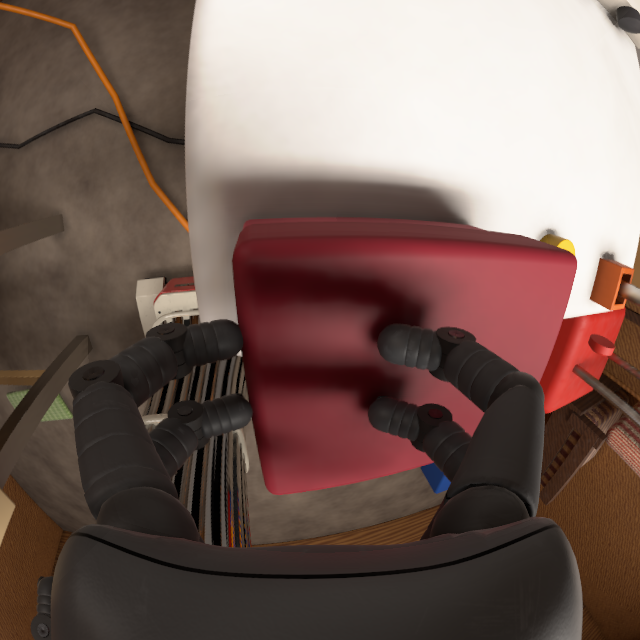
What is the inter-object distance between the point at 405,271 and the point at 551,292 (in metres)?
0.10

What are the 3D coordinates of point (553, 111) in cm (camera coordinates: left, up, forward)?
(-26.1, 23.3, 19.8)

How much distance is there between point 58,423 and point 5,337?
569 mm

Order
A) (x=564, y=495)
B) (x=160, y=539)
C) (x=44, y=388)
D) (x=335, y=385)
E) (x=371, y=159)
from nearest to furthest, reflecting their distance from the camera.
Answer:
1. (x=160, y=539)
2. (x=335, y=385)
3. (x=371, y=159)
4. (x=44, y=388)
5. (x=564, y=495)

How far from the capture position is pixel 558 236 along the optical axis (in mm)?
251

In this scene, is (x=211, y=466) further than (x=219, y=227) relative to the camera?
Yes

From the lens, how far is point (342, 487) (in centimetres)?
178.0

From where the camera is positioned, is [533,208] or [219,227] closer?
[219,227]

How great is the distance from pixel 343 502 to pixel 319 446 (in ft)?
7.09

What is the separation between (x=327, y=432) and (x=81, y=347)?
1269 millimetres

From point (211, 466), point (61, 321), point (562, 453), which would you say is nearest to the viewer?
point (211, 466)

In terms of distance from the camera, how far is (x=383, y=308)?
4.51 inches

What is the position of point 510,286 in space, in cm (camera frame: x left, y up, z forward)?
(-9.4, 1.7, 12.5)

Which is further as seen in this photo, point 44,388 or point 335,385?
point 44,388

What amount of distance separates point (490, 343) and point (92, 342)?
4.583 feet

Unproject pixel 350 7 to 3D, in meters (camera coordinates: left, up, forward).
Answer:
(-0.024, 0.243, 0.137)

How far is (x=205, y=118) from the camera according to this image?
16.5cm

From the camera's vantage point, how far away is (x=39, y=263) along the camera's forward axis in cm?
82.2

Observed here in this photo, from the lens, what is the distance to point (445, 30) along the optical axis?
6.01 inches

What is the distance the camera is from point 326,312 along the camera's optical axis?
0.361 ft

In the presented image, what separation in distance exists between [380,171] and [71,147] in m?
1.20

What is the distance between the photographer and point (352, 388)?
0.13m

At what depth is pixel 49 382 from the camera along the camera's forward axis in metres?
0.70
